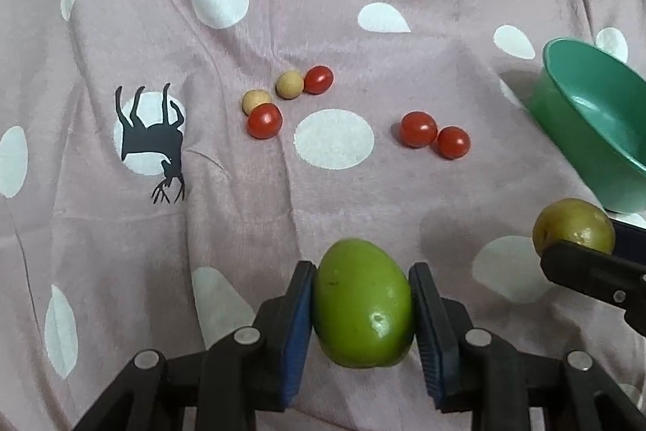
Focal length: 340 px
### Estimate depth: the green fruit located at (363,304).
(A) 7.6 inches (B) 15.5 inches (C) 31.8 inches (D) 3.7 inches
(D) 3.7 inches

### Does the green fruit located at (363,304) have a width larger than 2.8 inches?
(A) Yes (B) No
(B) No

